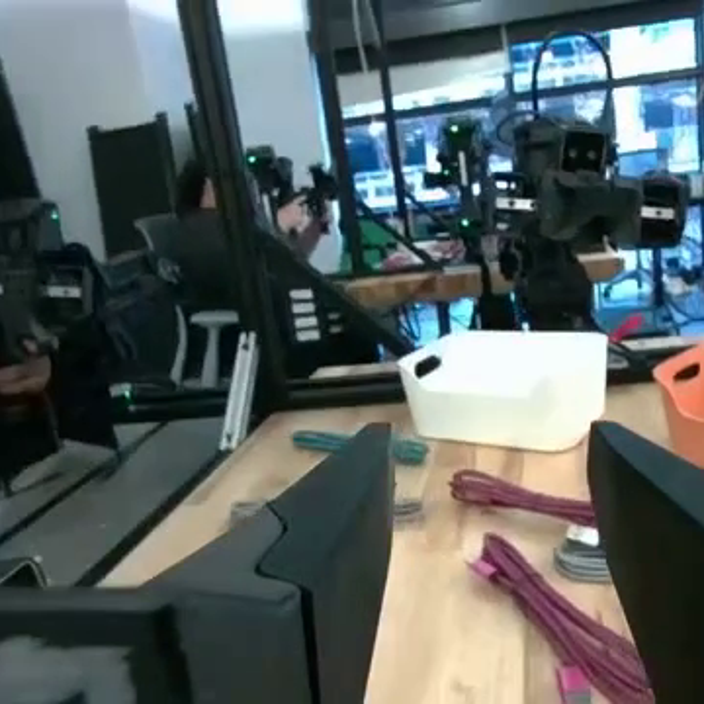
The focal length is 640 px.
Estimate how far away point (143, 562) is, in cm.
48.9
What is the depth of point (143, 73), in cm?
316.9
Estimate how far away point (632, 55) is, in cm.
387.1
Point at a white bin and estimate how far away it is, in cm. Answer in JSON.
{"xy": [513, 392], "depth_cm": 58.7}
